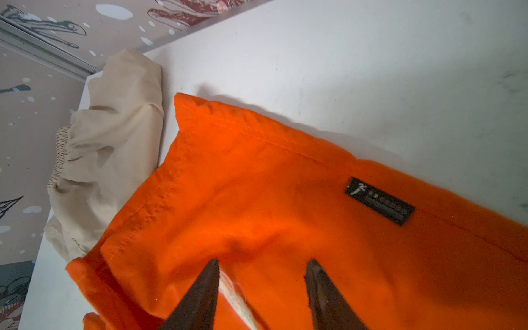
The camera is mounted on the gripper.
For the next grasp on the dark tag at (396, 210), shift left or shift right? right
Based on the wrist camera, what up or down move of the end effector aligns it with the dark tag at (396, 210)? Use millimeters. Use signs: + is up. 7
find the forward offset of the dark tag at (396, 210) from the fingertips along the tool axis
Use millimeters. 32
